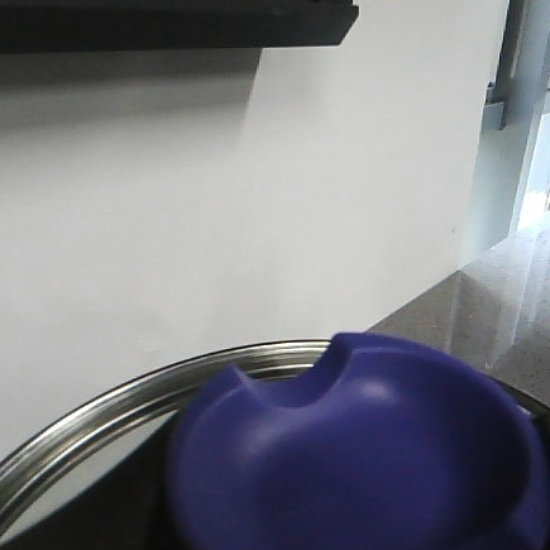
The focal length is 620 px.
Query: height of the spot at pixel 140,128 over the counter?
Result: 0.248 m.
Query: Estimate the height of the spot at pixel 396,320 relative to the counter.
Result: 0.000 m.
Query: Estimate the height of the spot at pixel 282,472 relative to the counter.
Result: 0.267 m.
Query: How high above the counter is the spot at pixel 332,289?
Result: 0.073 m.
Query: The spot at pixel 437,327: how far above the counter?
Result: 0.000 m.
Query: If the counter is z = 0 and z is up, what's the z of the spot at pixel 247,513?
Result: 0.265 m.
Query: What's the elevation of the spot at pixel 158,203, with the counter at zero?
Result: 0.201 m.
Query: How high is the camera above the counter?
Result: 0.340 m.
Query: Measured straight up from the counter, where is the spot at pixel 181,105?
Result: 0.257 m.
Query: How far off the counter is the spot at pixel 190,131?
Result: 0.241 m.
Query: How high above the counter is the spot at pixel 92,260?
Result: 0.178 m.
